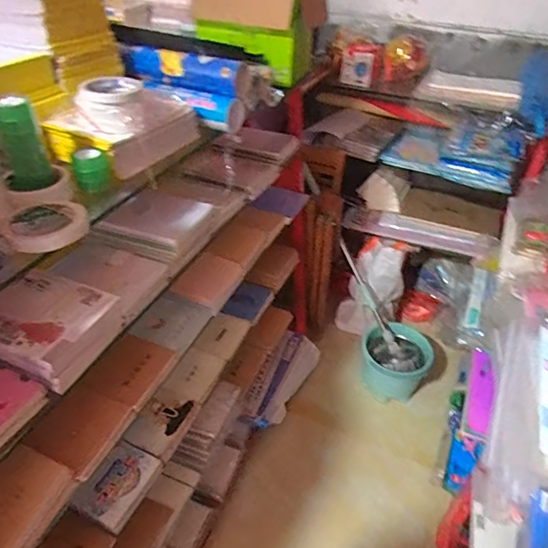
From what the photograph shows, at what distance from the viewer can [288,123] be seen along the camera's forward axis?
4.448ft

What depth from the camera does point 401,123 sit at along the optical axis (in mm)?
1643

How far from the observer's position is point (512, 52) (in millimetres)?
1669

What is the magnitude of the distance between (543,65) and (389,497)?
1.606 meters

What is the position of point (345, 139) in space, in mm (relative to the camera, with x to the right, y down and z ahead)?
(259, -485, 1624)

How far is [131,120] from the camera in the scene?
69.8 cm

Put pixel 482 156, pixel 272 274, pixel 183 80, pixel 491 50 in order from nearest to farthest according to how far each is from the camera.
pixel 183 80 → pixel 272 274 → pixel 482 156 → pixel 491 50

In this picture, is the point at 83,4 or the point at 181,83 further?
the point at 181,83

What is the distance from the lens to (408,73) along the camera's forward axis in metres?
1.628

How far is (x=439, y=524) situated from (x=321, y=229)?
3.104ft

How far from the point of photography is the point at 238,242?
105.5 centimetres

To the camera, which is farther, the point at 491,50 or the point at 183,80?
the point at 491,50

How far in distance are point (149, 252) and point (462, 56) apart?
1.521m

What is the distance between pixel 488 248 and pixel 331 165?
641 mm

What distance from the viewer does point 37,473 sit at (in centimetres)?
67.9

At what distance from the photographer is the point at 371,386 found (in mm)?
1636

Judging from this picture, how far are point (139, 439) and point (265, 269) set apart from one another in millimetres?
610

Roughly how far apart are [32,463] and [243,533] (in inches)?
31.15

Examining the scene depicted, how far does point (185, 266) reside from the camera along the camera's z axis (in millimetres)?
874

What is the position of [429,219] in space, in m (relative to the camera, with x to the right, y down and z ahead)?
(0.606, -0.214, 1.758)

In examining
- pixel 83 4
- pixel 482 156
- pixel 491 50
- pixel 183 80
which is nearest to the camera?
pixel 83 4

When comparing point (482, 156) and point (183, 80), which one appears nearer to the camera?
point (183, 80)

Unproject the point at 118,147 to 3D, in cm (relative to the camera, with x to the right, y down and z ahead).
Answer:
(-24.3, -19.7, 70.5)
